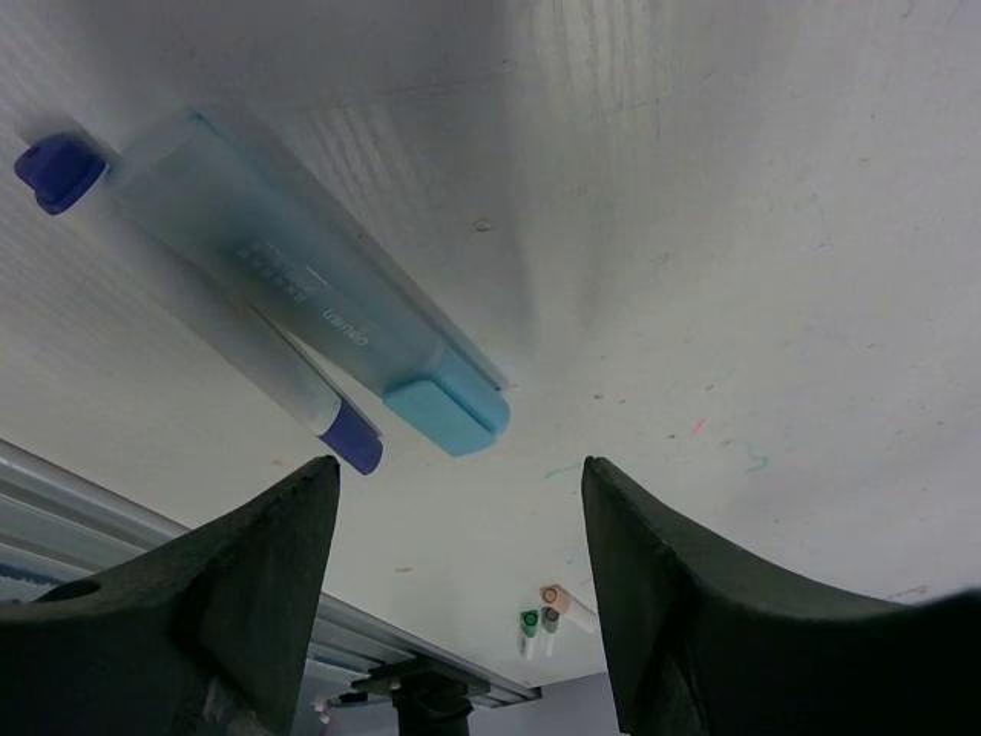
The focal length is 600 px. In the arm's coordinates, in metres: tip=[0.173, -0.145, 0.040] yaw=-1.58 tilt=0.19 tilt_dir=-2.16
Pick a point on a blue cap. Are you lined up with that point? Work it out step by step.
Blue cap: pixel (59, 167)
Going straight down, the gripper lands at: (457, 408)
Gap right in the picture ≈ -0.062 m
Gap up in the picture ≈ 0.074 m
Picture right, in the arm's axes = (cos(yaw), sin(yaw)) = (cos(-1.58), sin(-1.58)) = (-0.009, -1.000)
Picture up, in the arm's axes = (-sin(yaw), cos(yaw)) = (1.000, -0.009)
Move = gap right × picture right + gap up × picture up = -0.062 × (-0.009, -1.000) + 0.074 × (1.000, -0.009) = (0.075, 0.061) m
Goal = tip + move = (0.173, -0.145) + (0.075, 0.061) = (0.248, -0.084) m
Length of the move = √(0.075² + 0.061²) = 0.097 m
Lined up (within 0.02 m)? 0.097 ≥ 0.02, so no
